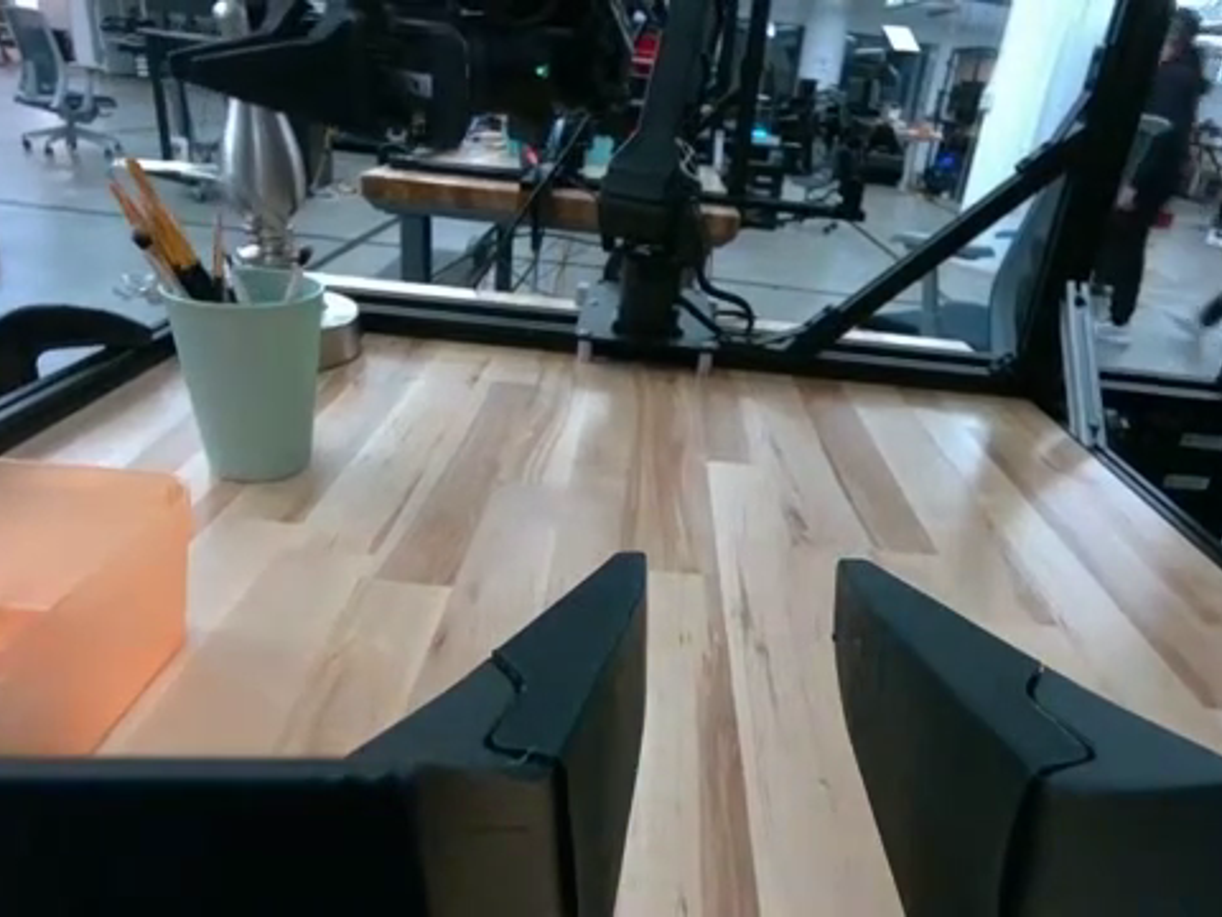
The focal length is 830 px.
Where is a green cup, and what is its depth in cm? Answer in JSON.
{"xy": [248, 345], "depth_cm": 43.5}
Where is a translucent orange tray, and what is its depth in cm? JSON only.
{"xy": [49, 538], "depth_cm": 34.3}
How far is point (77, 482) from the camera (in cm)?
33.4
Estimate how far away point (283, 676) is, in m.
0.34
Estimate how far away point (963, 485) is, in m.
0.58
